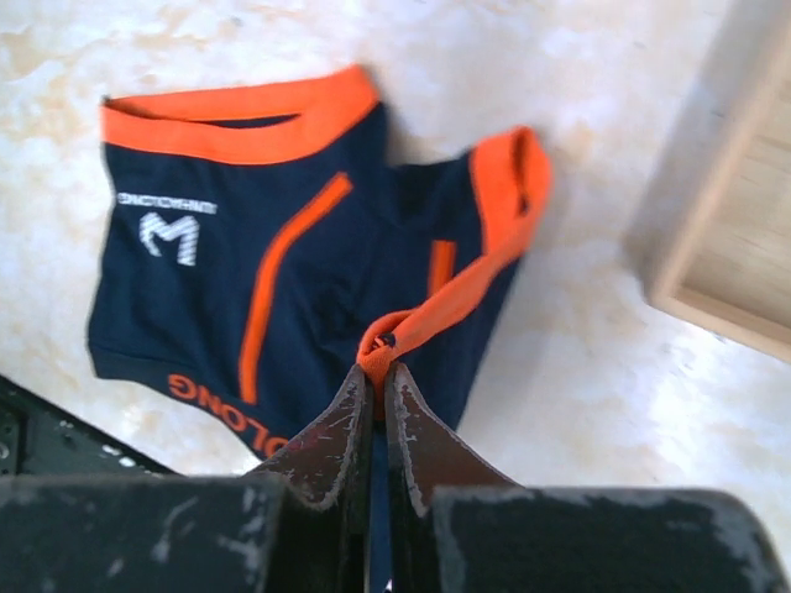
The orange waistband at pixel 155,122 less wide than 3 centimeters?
nope
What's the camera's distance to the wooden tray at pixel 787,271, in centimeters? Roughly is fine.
22 centimeters
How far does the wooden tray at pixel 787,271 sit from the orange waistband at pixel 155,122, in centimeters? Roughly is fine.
33 centimeters
